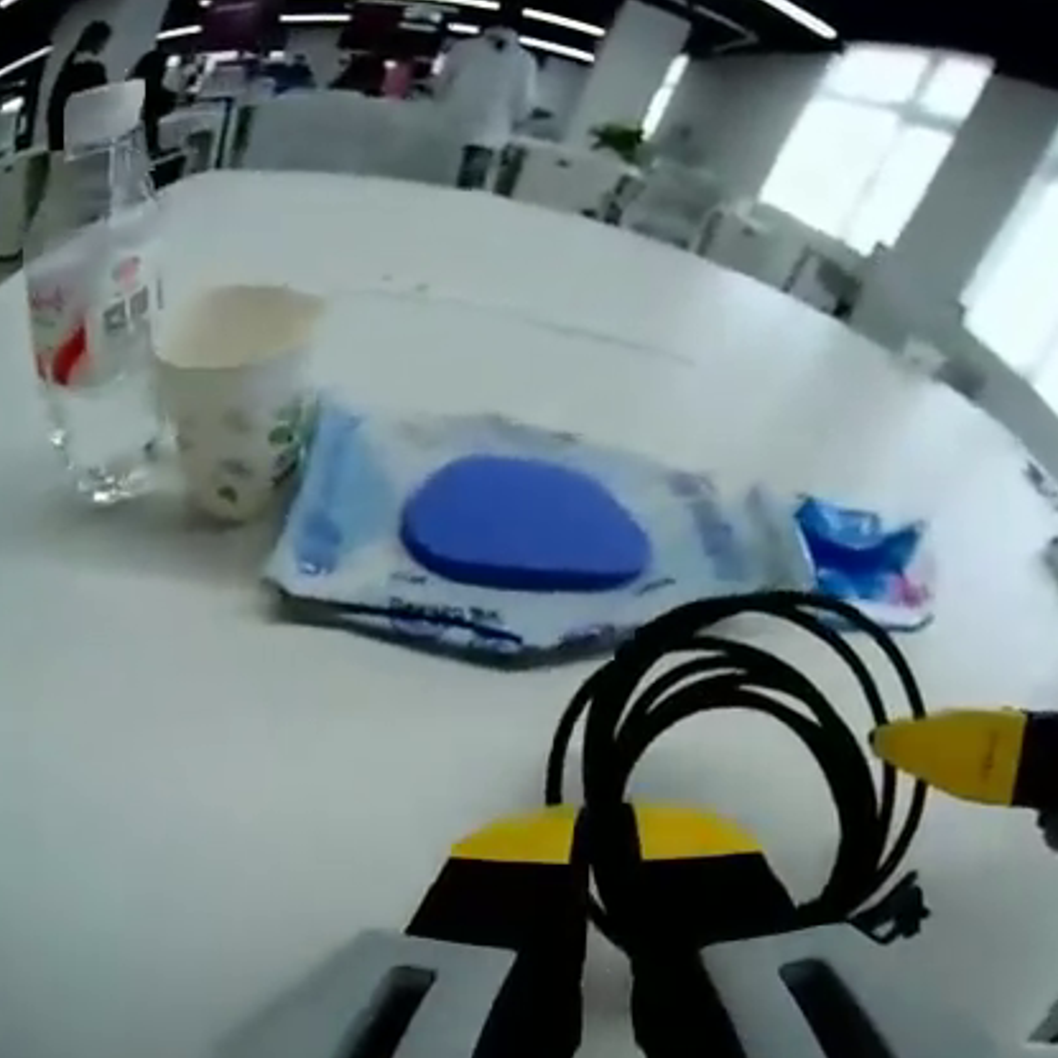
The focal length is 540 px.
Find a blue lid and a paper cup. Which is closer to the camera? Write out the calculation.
Blue lid: at (495, 521), depth ≈ 22.6 cm
Paper cup: at (235, 398), depth ≈ 14.7 cm
Comparison: 14.7 < 22.6
Answer: paper cup
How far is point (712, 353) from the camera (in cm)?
51.3
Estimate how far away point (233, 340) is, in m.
0.173
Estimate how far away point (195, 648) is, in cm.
15.4
